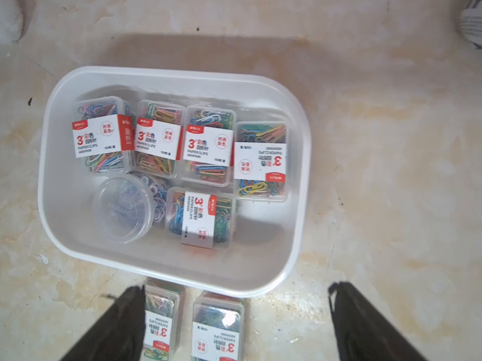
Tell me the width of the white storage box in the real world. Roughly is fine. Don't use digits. sixteen centimetres
